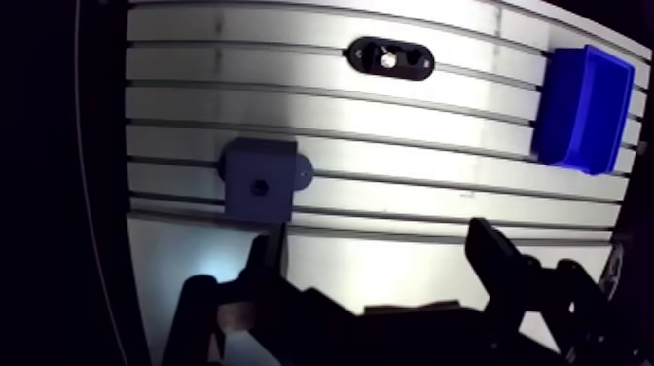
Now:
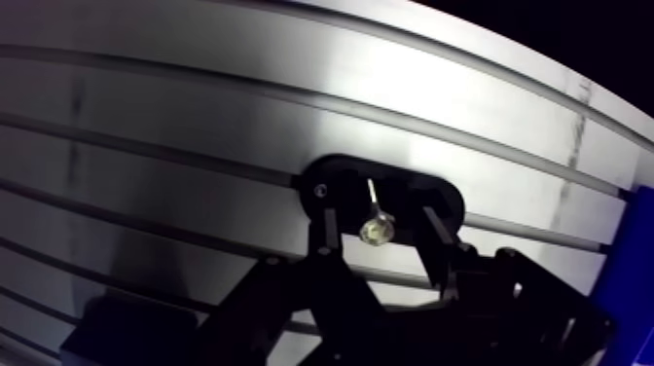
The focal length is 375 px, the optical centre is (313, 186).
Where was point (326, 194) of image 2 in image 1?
[362, 55]
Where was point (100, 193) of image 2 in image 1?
[236, 73]
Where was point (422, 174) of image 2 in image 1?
[408, 42]
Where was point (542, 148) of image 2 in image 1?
[475, 26]
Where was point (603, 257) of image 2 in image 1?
[539, 94]
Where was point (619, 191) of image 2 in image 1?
[541, 52]
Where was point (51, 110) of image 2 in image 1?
[199, 33]
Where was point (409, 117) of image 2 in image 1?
[397, 16]
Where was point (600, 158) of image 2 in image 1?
[518, 30]
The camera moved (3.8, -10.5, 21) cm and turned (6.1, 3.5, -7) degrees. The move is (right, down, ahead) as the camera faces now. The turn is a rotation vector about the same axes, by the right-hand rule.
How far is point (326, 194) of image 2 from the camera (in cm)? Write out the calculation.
In image 1: (362, 55)
Lens distortion: too large to triangulate
Depth by eye ≈ 21.4 cm
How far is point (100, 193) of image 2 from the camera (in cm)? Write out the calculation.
In image 1: (236, 73)
Lens distortion: too large to triangulate
Depth by eye ≈ 21.8 cm
